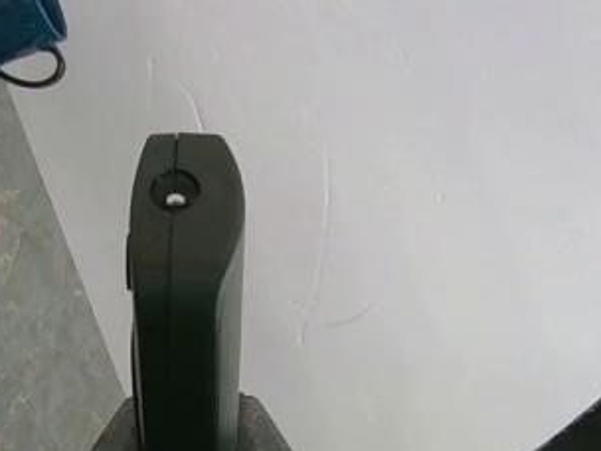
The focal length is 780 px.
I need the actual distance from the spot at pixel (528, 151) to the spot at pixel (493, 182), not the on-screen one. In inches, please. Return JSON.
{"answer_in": 1.8}
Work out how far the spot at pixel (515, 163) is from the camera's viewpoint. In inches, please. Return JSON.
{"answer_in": 31.9}
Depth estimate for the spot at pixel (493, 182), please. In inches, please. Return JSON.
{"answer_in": 31.9}
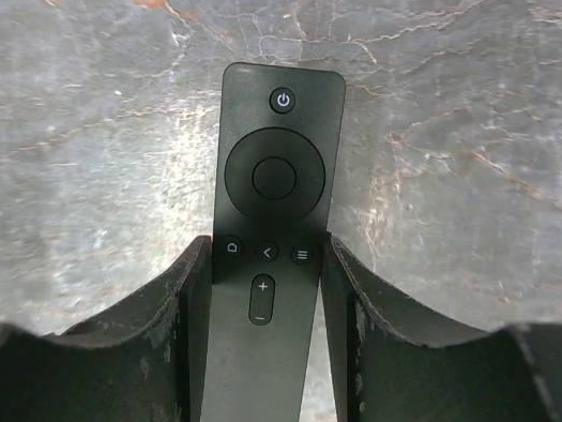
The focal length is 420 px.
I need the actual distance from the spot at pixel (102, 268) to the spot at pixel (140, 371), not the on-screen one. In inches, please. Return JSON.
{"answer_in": 7.2}
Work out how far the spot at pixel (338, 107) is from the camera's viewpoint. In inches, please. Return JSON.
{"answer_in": 5.0}
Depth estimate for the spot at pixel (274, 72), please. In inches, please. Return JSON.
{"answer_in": 4.9}
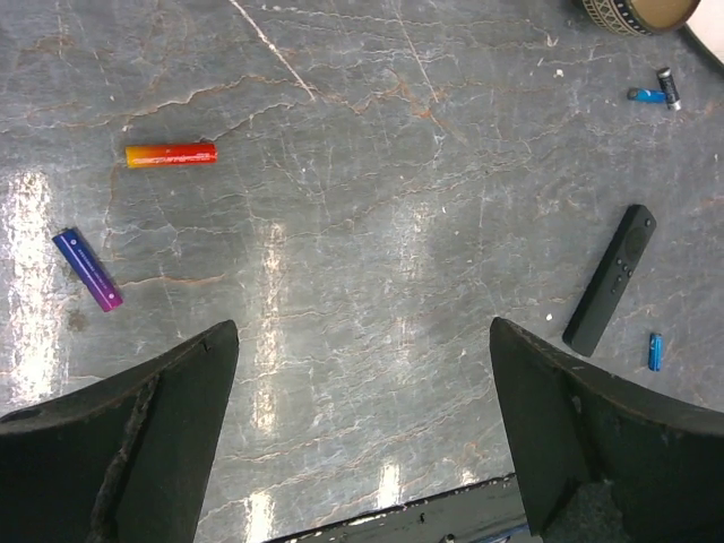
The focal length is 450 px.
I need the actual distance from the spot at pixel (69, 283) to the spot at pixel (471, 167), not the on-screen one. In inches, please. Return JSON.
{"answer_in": 10.2}
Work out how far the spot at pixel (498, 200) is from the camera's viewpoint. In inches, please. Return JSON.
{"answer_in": 13.4}
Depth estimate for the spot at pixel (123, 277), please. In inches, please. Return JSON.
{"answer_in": 9.0}
